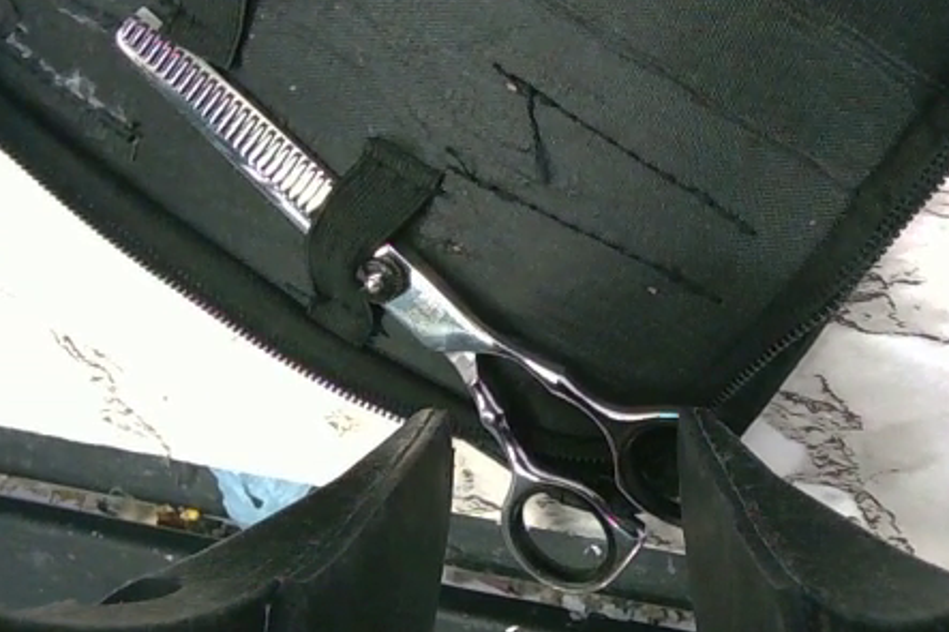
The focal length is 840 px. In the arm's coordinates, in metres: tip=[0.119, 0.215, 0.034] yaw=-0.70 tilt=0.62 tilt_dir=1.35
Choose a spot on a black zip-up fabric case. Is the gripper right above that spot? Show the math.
Black zip-up fabric case: at (680, 48)
Spot straight below the gripper: (588, 398)
Offset right in the image ~ 0.016 m
Offset up in the image ~ 0.065 m
Image right, in the arm's axes = (cos(yaw), sin(yaw)) = (cos(-0.70), sin(-0.70)) = (0.765, -0.644)
Image up, in the arm's axes = (-sin(yaw), cos(yaw)) = (0.644, 0.765)
Move = offset right * image right + offset up * image up = 0.016 * (0.765, -0.644) + 0.065 * (0.644, 0.765) = (0.054, 0.039) m
Goal = tip + move = (0.119, 0.215) + (0.054, 0.039) = (0.173, 0.254) m
Distance to move = sqrt(0.054**2 + 0.039**2) = 0.067 m
Lined up (within 0.02 m)? 0.067 >= 0.02, so no
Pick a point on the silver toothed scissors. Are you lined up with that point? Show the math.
Silver toothed scissors: at (279, 166)
Spot straight below the gripper: (588, 398)
Offset right in the image ~ -0.061 m
Offset up in the image ~ 0.043 m
Image right, in the arm's axes = (cos(yaw), sin(yaw)) = (cos(-0.70), sin(-0.70)) = (0.765, -0.644)
Image up, in the arm's axes = (-sin(yaw), cos(yaw)) = (0.644, 0.765)
Move = offset right * image right + offset up * image up = -0.061 * (0.765, -0.644) + 0.043 * (0.644, 0.765) = (-0.019, 0.072) m
Goal = tip + move = (0.119, 0.215) + (-0.019, 0.072) = (0.100, 0.287) m
Distance to move = sqrt((-0.019)**2 + 0.072**2) = 0.074 m
Lined up (within 0.02 m)? 0.074 >= 0.02, so no
